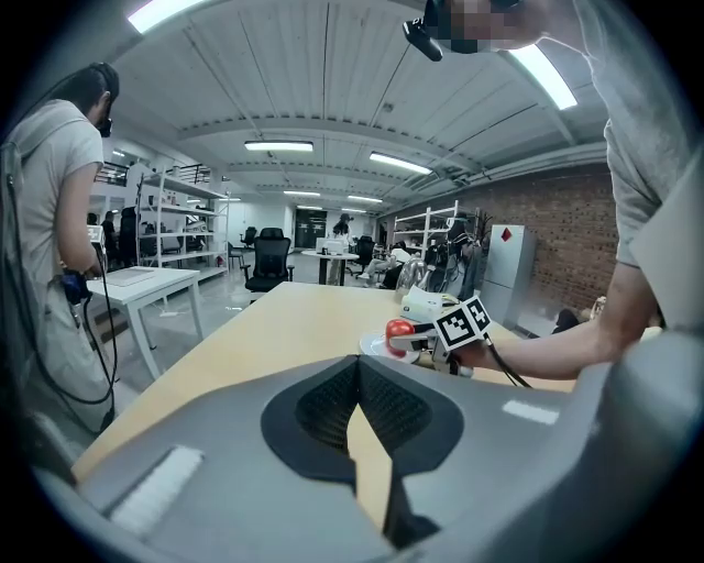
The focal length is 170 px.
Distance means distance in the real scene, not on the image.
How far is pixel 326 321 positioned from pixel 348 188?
5229 mm

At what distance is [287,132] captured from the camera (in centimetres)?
218.0

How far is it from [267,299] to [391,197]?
17.446 feet

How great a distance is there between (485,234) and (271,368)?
3687 millimetres

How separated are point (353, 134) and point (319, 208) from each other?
3.167m

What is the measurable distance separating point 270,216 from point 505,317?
628.4cm

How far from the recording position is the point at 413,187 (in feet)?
12.913

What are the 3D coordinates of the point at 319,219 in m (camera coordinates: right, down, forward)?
(-1.117, -1.924, 5.159)

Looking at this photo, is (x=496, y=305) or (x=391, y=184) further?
(x=391, y=184)

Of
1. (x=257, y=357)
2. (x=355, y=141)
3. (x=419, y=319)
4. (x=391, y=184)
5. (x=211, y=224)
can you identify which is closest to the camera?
(x=257, y=357)

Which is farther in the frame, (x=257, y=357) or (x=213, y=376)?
(x=257, y=357)

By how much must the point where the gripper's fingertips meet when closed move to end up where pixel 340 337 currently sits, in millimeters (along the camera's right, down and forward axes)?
(-45, 106, 327)

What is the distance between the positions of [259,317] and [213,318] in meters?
1.985

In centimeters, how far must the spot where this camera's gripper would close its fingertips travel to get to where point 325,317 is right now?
44.7

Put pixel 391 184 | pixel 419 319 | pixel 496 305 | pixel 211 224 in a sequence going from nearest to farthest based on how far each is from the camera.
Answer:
1. pixel 419 319
2. pixel 496 305
3. pixel 211 224
4. pixel 391 184

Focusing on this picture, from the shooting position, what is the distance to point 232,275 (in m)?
3.463

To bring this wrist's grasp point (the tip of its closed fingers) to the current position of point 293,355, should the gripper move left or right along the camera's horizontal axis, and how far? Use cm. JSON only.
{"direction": "left", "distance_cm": 14.3}

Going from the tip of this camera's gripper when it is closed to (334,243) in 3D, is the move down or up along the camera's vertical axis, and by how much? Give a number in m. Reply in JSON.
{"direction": "up", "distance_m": 0.609}

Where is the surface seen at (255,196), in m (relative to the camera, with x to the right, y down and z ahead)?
(-3.238, -2.719, 4.689)

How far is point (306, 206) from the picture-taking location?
16.438ft

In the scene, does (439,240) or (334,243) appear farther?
(439,240)

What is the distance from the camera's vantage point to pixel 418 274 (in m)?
0.706

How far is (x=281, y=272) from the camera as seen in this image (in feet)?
7.022

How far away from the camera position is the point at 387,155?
240.7cm

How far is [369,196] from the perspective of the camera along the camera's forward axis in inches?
194.51

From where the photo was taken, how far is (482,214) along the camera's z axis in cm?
272.3

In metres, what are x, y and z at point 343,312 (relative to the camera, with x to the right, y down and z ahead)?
(-0.037, 0.124, 0.588)
